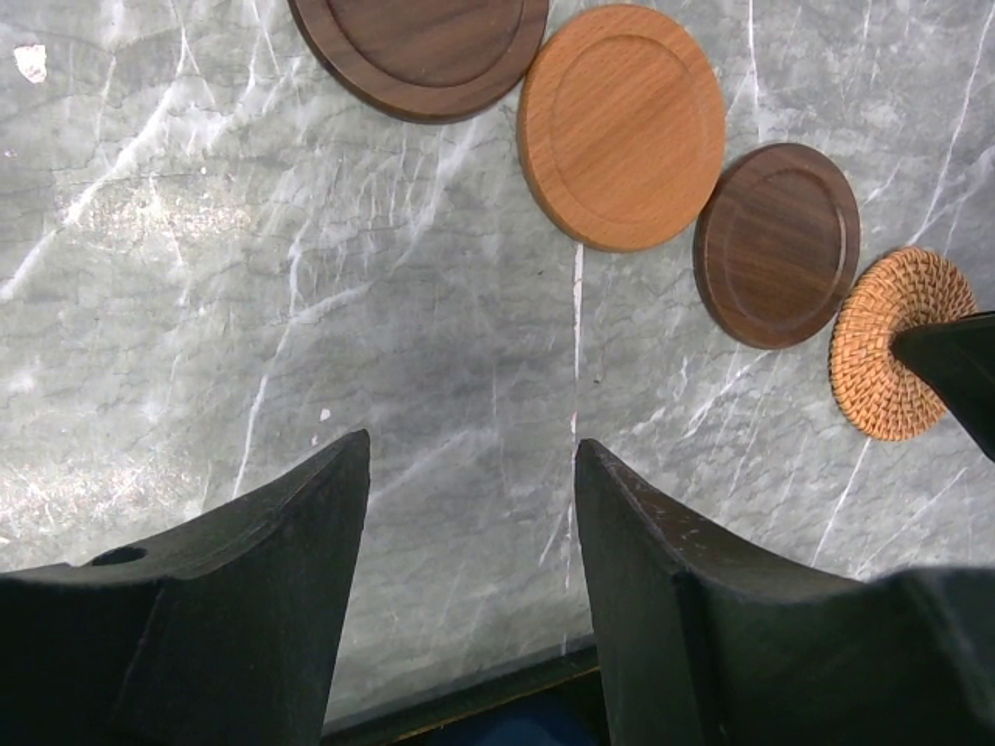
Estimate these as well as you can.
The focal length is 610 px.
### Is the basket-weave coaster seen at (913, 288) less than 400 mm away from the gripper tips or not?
yes

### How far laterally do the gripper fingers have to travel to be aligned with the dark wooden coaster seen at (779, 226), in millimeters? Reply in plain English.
Compared with the fingertips, the dark wooden coaster seen at (779, 226) sits off to the side by 129 mm to the right.

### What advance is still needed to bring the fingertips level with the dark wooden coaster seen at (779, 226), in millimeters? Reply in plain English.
The fingertips would draw even with the dark wooden coaster seen at (779, 226) after a forward move of 140 mm.

